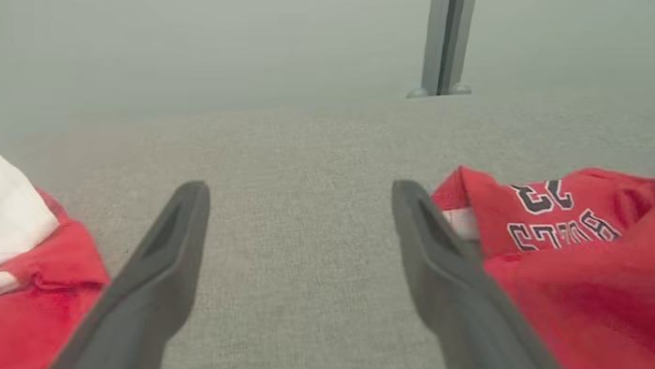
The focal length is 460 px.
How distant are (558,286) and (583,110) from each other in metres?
0.281

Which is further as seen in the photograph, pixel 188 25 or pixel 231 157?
pixel 188 25

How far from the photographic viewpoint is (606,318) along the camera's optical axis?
0.208 metres

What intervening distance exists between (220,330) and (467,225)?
0.482 feet

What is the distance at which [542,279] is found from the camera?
0.213m

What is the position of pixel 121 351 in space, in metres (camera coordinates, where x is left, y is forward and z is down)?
(0.030, 0.066, 0.024)

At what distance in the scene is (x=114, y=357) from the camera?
6.5 centimetres

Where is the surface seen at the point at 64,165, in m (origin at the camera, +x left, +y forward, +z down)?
(0.217, 0.368, -0.015)

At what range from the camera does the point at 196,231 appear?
0.299ft

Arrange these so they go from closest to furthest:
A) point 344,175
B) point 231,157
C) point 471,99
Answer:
point 344,175 → point 231,157 → point 471,99

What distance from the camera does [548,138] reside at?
38.2 cm

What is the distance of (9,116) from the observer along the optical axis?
0.711m

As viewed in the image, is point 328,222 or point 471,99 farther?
point 471,99

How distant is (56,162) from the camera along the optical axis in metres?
0.374

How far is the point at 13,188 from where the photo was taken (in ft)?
0.928

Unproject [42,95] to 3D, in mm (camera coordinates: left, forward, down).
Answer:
(450, 697, -139)

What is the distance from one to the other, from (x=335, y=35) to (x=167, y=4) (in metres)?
0.251

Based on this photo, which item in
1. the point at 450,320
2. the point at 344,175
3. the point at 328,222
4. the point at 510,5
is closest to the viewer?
the point at 450,320

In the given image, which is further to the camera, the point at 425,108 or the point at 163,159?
the point at 425,108

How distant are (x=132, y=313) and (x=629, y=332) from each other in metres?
0.219

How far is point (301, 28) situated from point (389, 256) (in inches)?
19.87

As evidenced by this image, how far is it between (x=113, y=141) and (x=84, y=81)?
36.9 cm

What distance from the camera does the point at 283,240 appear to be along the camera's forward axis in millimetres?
285
